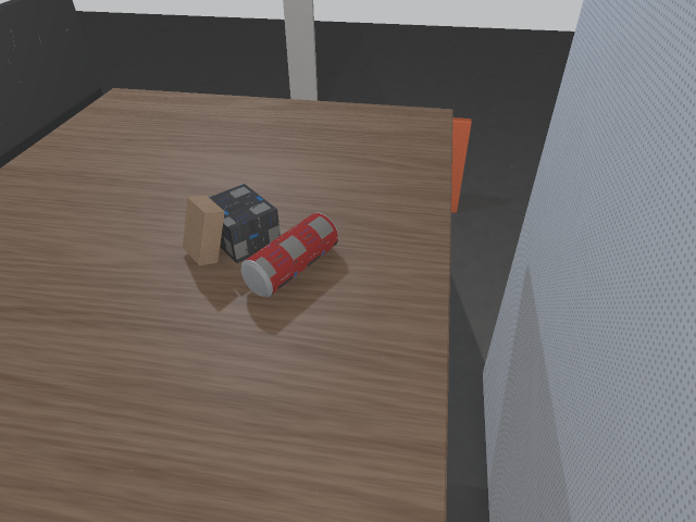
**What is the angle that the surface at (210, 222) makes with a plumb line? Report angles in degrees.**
1°.

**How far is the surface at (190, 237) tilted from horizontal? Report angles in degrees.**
72°.

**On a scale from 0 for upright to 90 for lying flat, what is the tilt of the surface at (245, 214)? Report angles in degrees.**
90°.

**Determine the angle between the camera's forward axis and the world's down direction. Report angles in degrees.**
50°.

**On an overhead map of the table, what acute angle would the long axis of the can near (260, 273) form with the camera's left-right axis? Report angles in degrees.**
52°.

